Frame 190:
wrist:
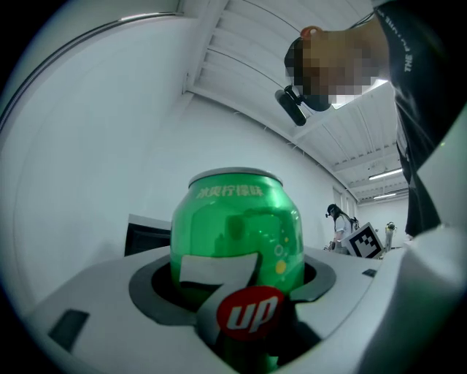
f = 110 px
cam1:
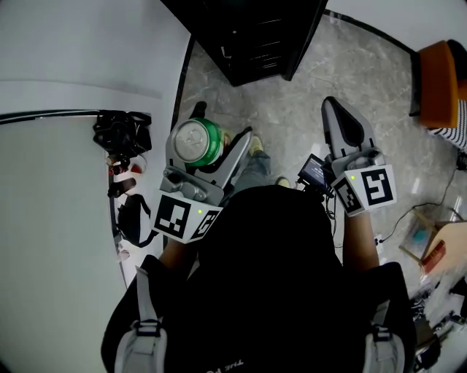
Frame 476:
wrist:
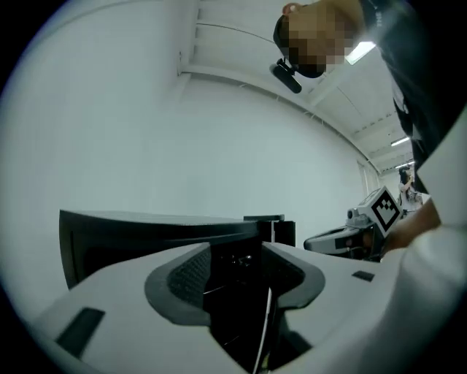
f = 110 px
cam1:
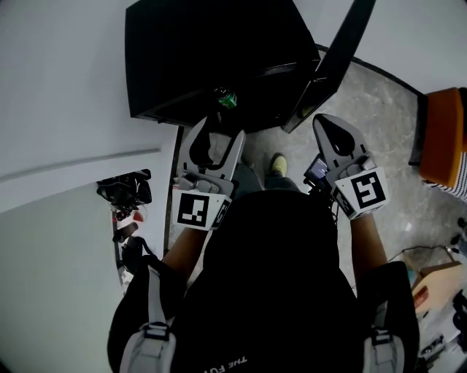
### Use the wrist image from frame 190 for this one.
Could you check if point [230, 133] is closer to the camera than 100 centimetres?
No.

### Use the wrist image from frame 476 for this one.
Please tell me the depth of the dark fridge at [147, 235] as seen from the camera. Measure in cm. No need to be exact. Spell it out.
Eleven centimetres.

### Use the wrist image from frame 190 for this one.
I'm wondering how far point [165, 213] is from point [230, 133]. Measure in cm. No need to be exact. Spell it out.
One hundred twenty-nine centimetres.

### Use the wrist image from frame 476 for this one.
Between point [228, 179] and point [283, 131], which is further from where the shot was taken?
Point [283, 131].

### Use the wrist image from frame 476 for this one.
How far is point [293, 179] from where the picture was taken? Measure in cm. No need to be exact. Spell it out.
One hundred fourteen centimetres.

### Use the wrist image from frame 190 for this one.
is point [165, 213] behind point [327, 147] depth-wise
No.

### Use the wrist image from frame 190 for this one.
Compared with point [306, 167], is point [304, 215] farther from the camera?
No.

